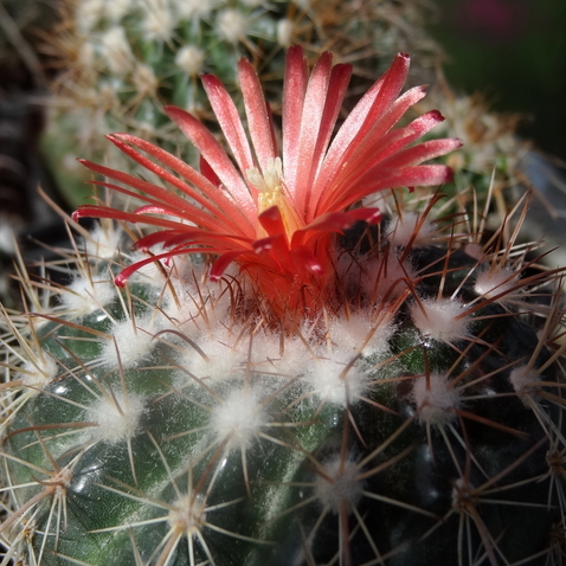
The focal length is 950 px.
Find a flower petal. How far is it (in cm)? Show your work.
Position in the image: (257, 114)
Opposite edges: (244, 59), (267, 166)
Apparent size = sqrt((267 - 244)**2 + (166 - 59)**2) = 109 px
Physical size ~ 1.2 cm
Distance = focal length * physical size / apparent size = 950 * 1.2 / 109 = 10.5 cm
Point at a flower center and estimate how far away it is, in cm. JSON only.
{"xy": [274, 197], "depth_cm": 9.5}
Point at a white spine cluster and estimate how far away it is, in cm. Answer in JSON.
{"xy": [238, 418], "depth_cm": 8.7}
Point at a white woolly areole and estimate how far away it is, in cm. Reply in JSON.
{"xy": [360, 334], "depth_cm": 9.3}
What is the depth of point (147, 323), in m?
0.10
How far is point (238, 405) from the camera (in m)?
0.09
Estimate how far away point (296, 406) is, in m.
0.09
